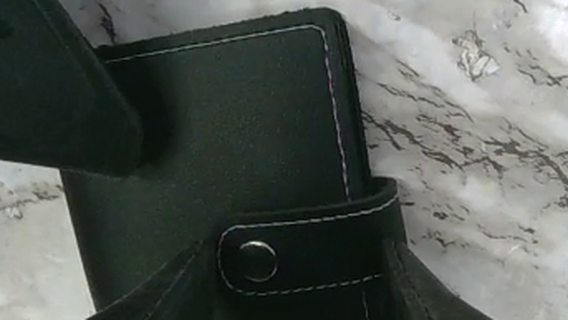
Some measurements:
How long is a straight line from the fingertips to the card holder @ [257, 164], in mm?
24 millimeters
